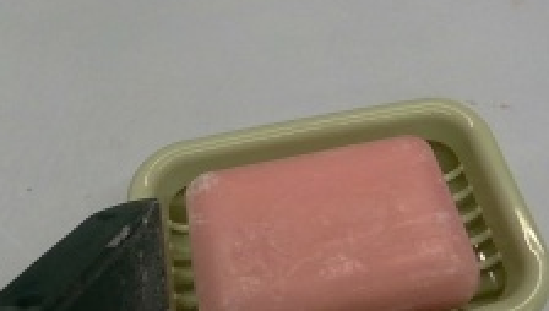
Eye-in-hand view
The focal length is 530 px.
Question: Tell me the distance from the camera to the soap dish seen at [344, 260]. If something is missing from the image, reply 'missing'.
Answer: 13.9 cm.

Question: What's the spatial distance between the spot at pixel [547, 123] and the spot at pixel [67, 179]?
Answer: 19.6 cm.

